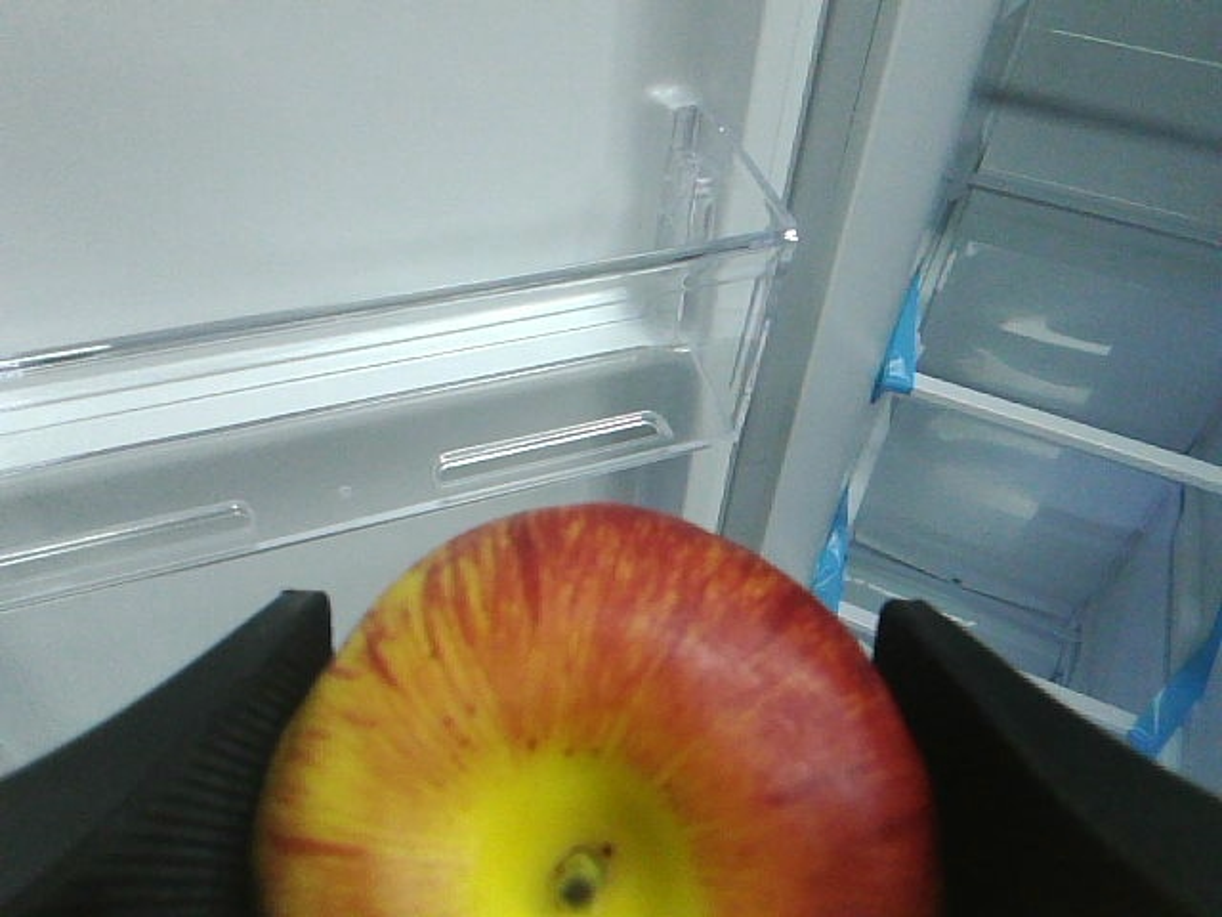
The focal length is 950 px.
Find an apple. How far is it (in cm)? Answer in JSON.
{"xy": [592, 715], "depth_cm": 8.9}
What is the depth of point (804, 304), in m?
0.440
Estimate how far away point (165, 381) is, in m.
0.322
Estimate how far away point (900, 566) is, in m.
1.287
